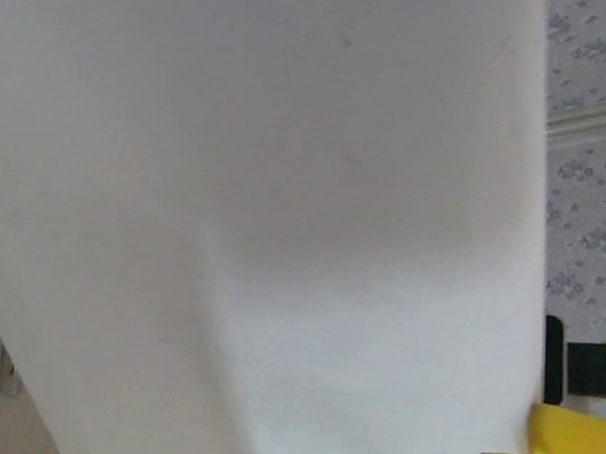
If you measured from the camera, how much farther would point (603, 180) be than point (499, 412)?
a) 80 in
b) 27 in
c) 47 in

b) 27 in

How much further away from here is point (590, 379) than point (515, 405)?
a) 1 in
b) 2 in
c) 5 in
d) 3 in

d) 3 in

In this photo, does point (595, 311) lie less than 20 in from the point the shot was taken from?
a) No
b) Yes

a) No

